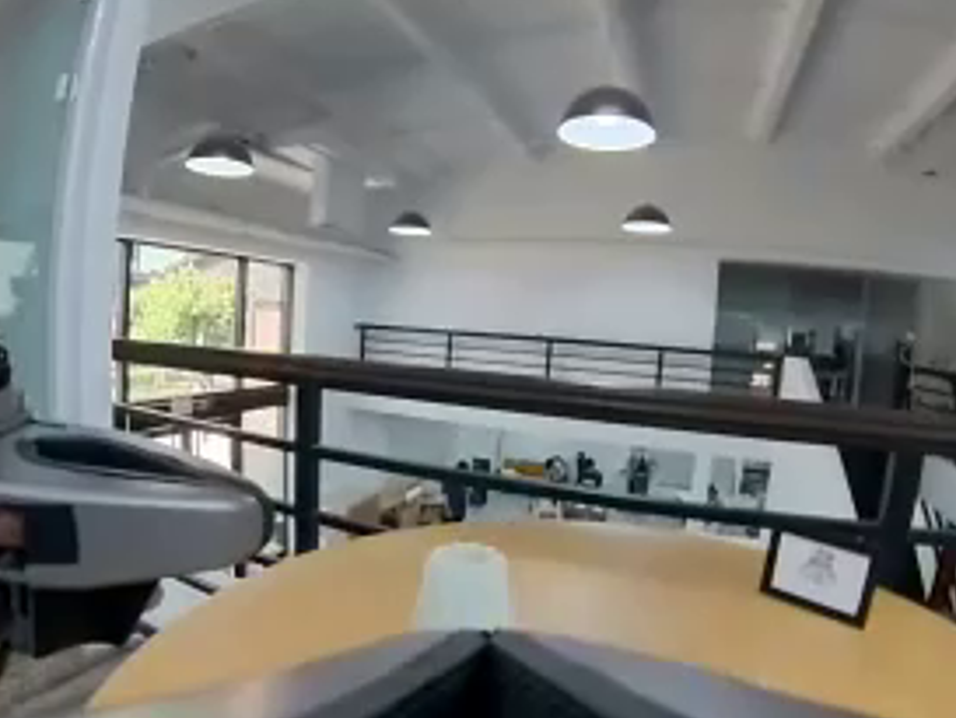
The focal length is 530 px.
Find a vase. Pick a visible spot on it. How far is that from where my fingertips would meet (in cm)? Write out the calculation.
Where the fingertips would meet: pixel (450, 628), depth ≈ 10.7 cm
Vase: pixel (463, 583), depth ≈ 26.2 cm
Forward = object depth - fingertip depth = 26.2 - 10.7 = 15.5 cm
Right of the fingertips ≈ -0.3 cm
Down from the fingertips ≈ 5.2 cm
Straight-line distance = √(forward² + right² + down²) = √(15.5² + (-0.3)² + 5.2²) = 16.4 cm
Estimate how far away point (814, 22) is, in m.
2.653
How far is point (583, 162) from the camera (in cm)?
506.6
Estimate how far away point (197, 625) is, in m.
0.460
